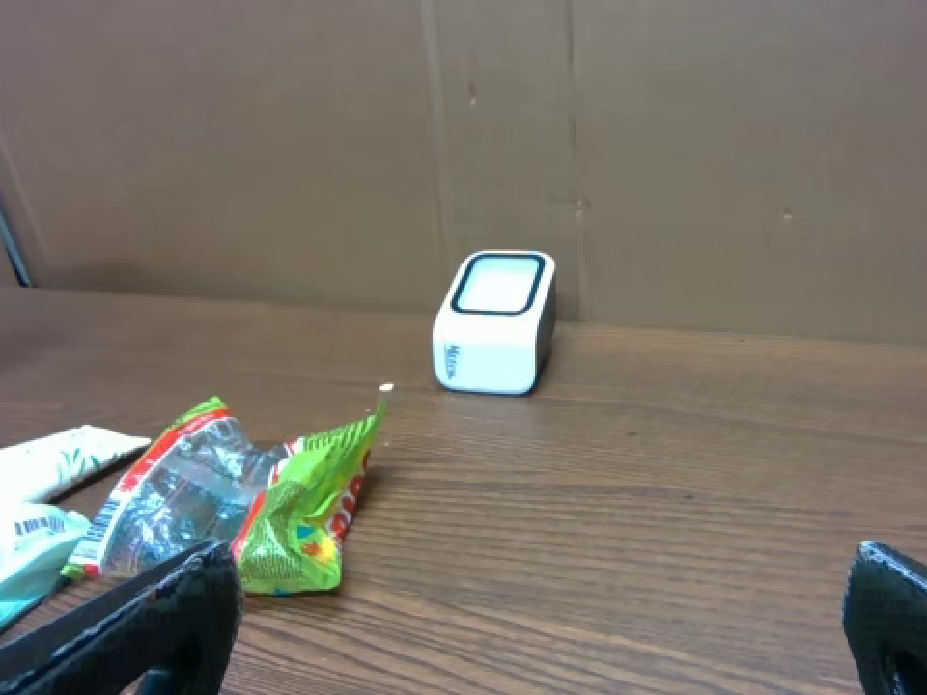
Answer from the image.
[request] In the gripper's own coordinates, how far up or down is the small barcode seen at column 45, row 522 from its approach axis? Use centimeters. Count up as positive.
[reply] -16.4
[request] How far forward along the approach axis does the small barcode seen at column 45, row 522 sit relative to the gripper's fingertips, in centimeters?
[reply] 20.1
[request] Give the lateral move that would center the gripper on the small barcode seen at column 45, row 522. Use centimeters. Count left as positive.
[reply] +27.8
